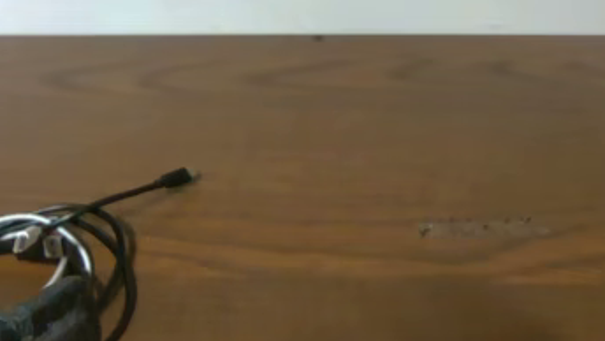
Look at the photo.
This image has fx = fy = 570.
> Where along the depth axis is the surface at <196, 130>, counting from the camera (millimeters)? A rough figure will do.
467 millimetres
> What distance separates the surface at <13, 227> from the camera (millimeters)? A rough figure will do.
363 millimetres
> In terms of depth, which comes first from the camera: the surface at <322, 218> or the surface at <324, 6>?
the surface at <322, 218>
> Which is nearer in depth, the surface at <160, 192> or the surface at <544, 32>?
the surface at <160, 192>
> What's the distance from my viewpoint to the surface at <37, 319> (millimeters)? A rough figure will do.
86 millimetres
